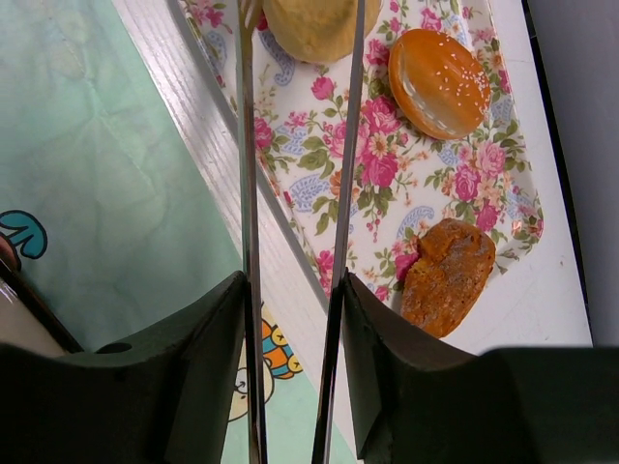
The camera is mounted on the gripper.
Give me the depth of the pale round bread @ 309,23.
Around 19.0 centimetres.
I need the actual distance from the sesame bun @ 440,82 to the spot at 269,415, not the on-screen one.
Around 24.7 centimetres.
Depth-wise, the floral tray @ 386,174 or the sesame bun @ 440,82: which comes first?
The sesame bun.
